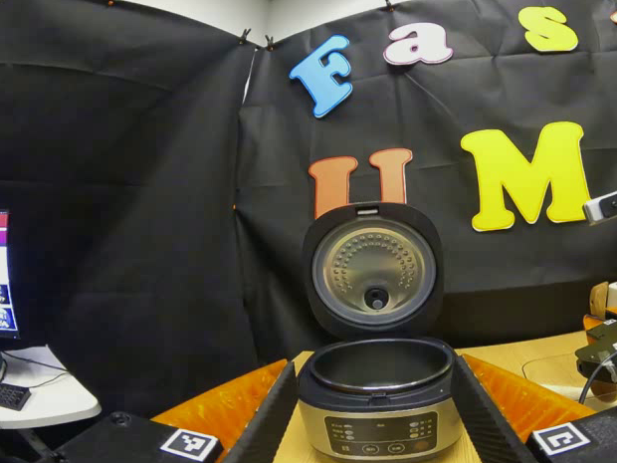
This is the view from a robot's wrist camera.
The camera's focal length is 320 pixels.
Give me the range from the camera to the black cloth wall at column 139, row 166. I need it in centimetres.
approximately 84.1 cm
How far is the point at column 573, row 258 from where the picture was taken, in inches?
approximately 21.3 in
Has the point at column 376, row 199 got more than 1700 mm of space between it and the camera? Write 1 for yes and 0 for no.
0
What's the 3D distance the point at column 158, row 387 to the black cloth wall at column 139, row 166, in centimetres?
approximately 72.6 cm
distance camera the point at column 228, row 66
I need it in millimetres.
approximately 1094 mm
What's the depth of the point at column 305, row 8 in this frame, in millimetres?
approximately 1188 mm
